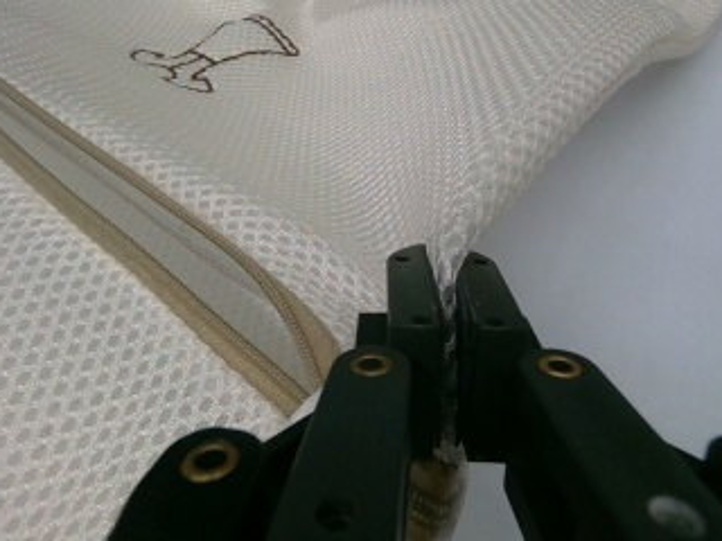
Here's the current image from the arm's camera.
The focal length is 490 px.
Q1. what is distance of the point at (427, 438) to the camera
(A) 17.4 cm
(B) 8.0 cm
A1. (B)

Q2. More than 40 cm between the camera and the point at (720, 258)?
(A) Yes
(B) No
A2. (B)

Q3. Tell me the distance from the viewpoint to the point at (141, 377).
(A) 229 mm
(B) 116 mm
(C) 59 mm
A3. (B)

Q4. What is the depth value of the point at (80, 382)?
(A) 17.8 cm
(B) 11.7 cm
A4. (B)

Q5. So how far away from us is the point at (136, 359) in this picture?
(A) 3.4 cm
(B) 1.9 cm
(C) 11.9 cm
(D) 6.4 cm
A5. (C)

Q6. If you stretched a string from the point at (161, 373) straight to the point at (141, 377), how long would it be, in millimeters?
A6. 5 mm

